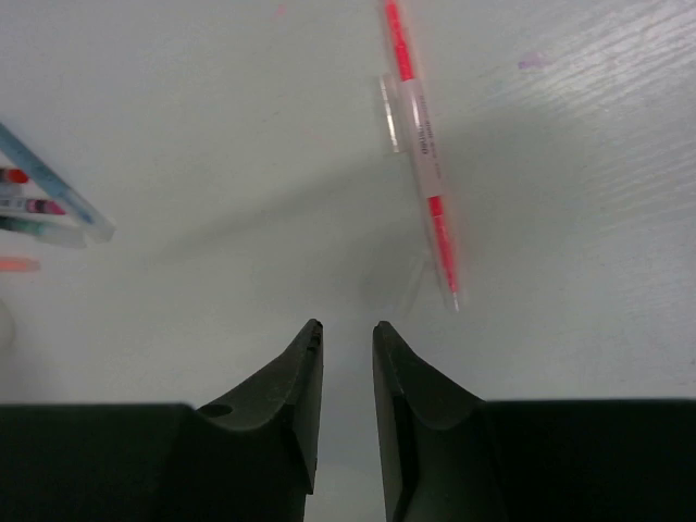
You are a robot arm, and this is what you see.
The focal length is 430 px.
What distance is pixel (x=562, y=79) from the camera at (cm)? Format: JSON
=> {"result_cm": 16.0}
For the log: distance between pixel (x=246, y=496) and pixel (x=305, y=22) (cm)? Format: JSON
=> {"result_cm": 19.3}
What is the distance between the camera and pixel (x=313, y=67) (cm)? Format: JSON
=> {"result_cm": 19.2}
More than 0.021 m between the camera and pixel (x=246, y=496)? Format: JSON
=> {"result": true}
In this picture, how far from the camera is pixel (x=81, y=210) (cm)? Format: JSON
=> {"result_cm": 26.8}
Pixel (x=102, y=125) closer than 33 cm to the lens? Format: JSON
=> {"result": true}
